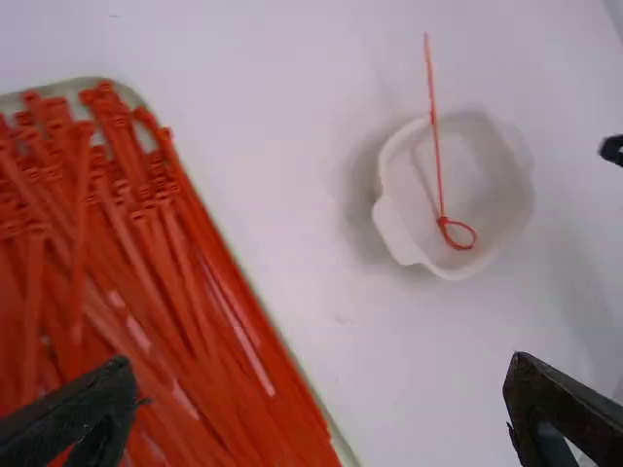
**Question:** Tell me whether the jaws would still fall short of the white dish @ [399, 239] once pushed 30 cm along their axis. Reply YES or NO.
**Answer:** NO

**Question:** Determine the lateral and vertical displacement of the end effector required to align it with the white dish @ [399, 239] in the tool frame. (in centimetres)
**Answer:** Go 6.4 cm right and 6.4 cm down.

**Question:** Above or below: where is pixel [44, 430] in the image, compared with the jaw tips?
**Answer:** Pixel [44, 430] appears below the jaw tips in the image.

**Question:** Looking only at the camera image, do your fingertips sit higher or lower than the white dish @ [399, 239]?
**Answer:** The fingertips are lower in the camera image.

